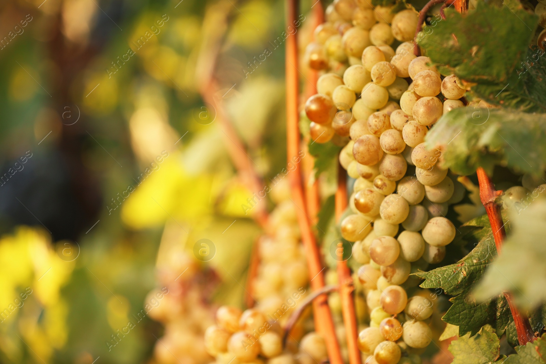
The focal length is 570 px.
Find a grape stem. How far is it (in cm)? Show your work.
Position in the image: (499, 241)
Endpoints: (481, 169), (525, 342)
Size in pixels = √((525 − 481)² + (342 − 169)²) = 179 px
Real size ≈ 7.8 cm
Distance from the camera = focal length × real size ÷ size in pixels = 570 × 7.8 ÷ 179 = 24.8 cm
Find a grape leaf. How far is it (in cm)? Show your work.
Position in the image: (467, 280)
Endpoints: (468, 222), (473, 334)
Size in pixels = √((473 − 468)² + (334 − 222)²) = 112 px
Real size ≈ 5.1 cm
Distance from the camera = focal length × real size ÷ size in pixels = 570 × 5.1 ÷ 112 = 26.0 cm
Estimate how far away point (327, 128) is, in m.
0.30
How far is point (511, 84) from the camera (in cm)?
23.3
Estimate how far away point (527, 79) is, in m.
0.24
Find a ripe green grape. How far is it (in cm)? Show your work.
Position in the image: (439, 231)
Endpoints: (422, 234), (455, 229)
Size in pixels = √((455 − 422)² + (234 − 229)²) = 33 px
Real size ≈ 1.6 cm
Distance from the camera = focal length × real size ÷ size in pixels = 570 × 1.6 ÷ 33 = 27.6 cm
